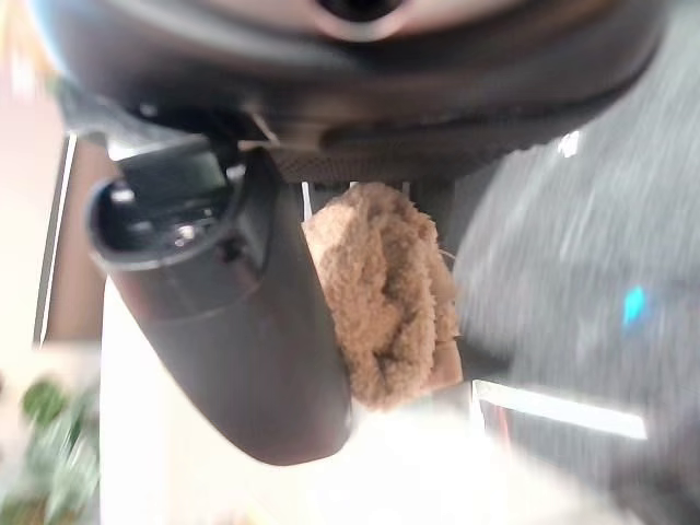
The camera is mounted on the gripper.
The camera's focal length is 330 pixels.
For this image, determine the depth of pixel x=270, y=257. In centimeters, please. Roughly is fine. 6 centimeters
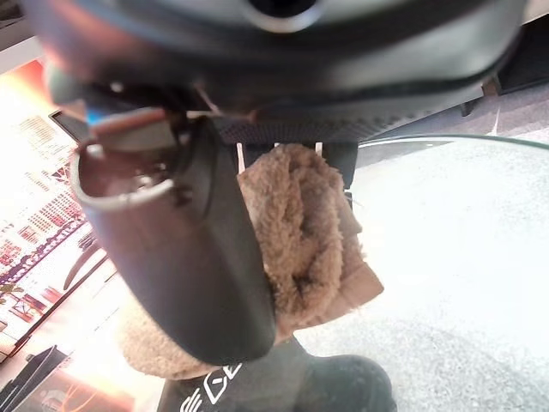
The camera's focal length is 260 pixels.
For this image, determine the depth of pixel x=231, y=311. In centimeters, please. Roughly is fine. 8 centimeters
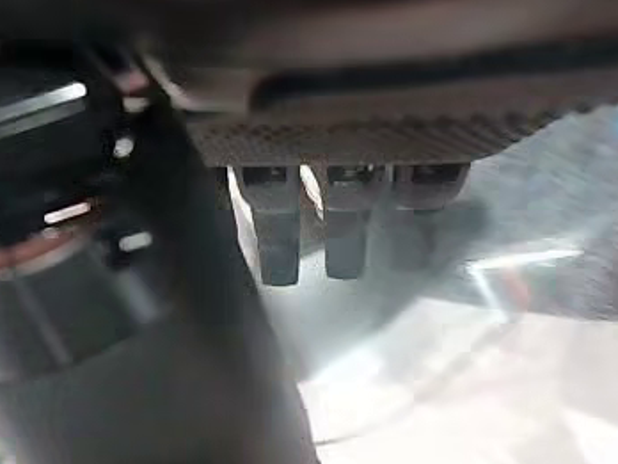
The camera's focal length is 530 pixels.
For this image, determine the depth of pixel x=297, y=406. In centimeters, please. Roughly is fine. 9 centimeters
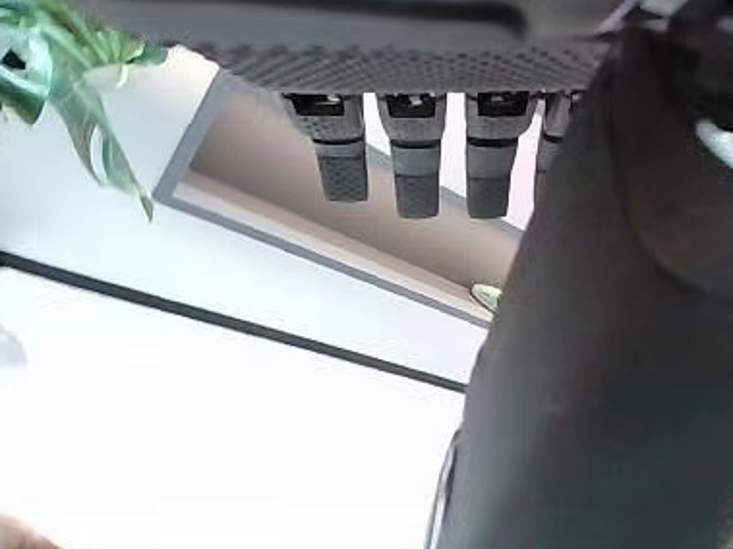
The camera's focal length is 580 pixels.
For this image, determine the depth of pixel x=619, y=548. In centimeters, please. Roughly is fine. 8 centimeters
